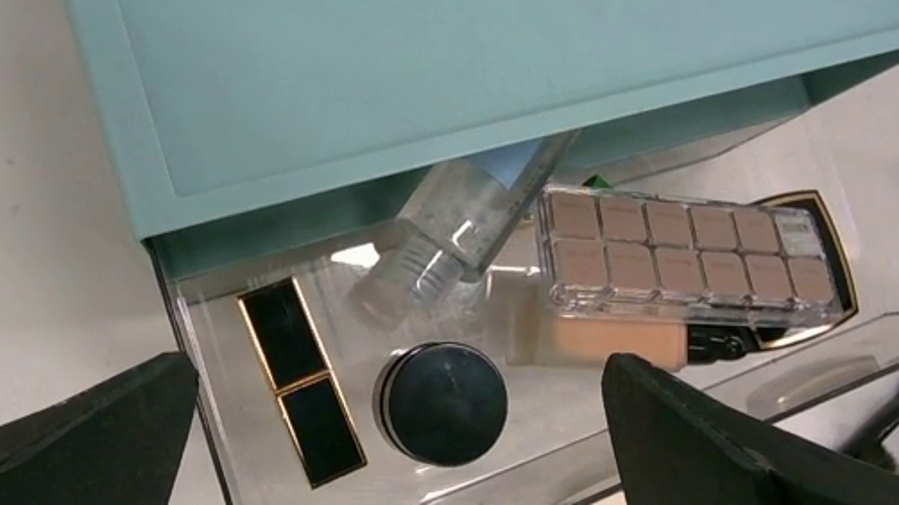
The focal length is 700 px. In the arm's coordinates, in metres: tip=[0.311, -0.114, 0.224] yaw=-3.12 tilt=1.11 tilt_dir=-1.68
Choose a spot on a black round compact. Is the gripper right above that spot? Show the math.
Black round compact: at (441, 400)
Where the gripper would land: (344, 397)
Offset right in the image ≈ 0.034 m
Offset up in the image ≈ -0.002 m
Image right, in the arm's axes = (cos(yaw), sin(yaw)) = (cos(-3.12), sin(-3.12)) = (-1.000, -0.022)
Image up, in the arm's axes = (-sin(yaw), cos(yaw)) = (0.022, -1.000)
Move = offset right × image right + offset up × image up = 0.034 × (-1.000, -0.022) + (-0.002) × (0.022, -1.000) = (-0.034, 0.001) m
New position = tip + move = (0.311, -0.114) + (-0.034, 0.001) = (0.277, -0.113) m
Distance to move = √((-0.034)² + 0.001²) = 0.034 m
Lined up (within 0.02 m)? 0.034 ≥ 0.02, so no
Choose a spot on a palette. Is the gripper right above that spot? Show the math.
Palette: at (683, 248)
Where the gripper would land: (344, 397)
Offset right in the image ≈ 0.133 m
Offset up in the image ≈ 0.058 m
Image right, in the arm's axes = (cos(yaw), sin(yaw)) = (cos(-3.12), sin(-3.12)) = (-1.000, -0.022)
Image up, in the arm's axes = (-sin(yaw), cos(yaw)) = (0.022, -1.000)
Move = offset right × image right + offset up × image up = 0.133 × (-1.000, -0.022) + 0.058 × (0.022, -1.000) = (-0.132, -0.061) m
New position = tip + move = (0.311, -0.114) + (-0.132, -0.061) = (0.179, -0.175) m
Distance to move = √((-0.132)² + (-0.061)²) = 0.145 m
Lined up (within 0.02 m)? 0.145 ≥ 0.02, so no
